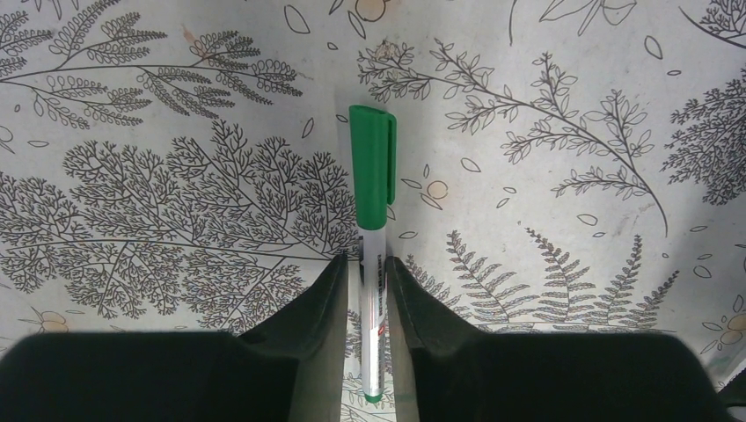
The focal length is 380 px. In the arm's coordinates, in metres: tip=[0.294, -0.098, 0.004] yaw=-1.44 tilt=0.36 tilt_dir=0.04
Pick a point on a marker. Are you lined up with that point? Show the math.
Marker: at (371, 122)
Going straight down, the gripper lands at: (369, 262)
Error right in the picture ≈ 0.000 m
Error up in the picture ≈ 0.057 m
Picture right, in the arm's axes = (cos(yaw), sin(yaw)) = (cos(-1.44), sin(-1.44)) = (0.130, -0.991)
Picture up, in the arm's axes = (-sin(yaw), cos(yaw)) = (0.991, 0.130)
Move = error right × picture right + error up × picture up = 0.000 × (0.130, -0.991) + 0.057 × (0.991, 0.130) = (0.056, 0.007) m
Target = tip + move = (0.294, -0.098) + (0.056, 0.007) = (0.350, -0.091) m
Distance to move = √(0.056² + 0.007²) = 0.056 m
Lined up (within 0.02 m)? 0.056 ≥ 0.02, so no
